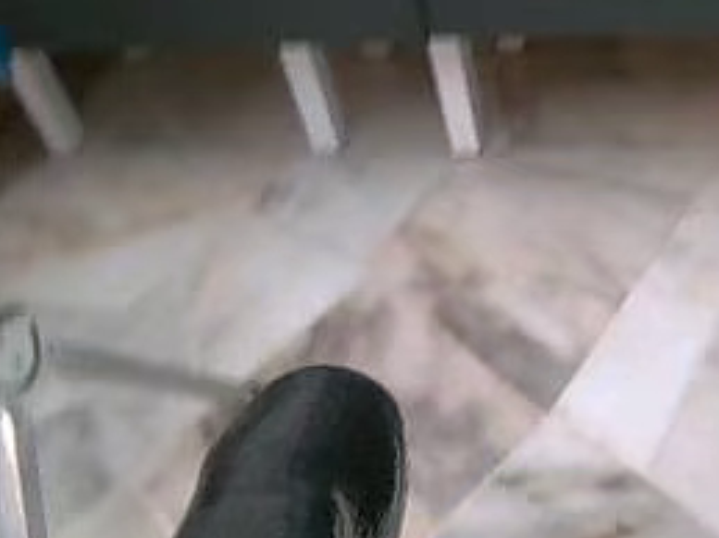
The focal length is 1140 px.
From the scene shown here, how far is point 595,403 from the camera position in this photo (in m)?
1.09

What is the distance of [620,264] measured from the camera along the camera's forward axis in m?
1.23

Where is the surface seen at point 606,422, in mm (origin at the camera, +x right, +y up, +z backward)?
(241, -151, -1067)

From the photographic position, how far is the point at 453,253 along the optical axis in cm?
131.8

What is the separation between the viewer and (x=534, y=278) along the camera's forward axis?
1.25 metres

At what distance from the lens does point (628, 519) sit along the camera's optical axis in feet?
3.19

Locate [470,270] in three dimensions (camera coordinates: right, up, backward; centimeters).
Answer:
(12.9, -0.4, -128.6)

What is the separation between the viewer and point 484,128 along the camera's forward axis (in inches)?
57.44

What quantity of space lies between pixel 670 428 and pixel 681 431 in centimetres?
1.1

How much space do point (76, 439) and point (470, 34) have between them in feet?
1.96

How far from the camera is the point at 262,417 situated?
0.315 feet

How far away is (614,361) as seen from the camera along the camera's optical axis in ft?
3.69

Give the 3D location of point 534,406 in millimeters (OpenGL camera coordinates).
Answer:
(175, -139, -1107)

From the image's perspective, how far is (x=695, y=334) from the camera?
3.692 feet
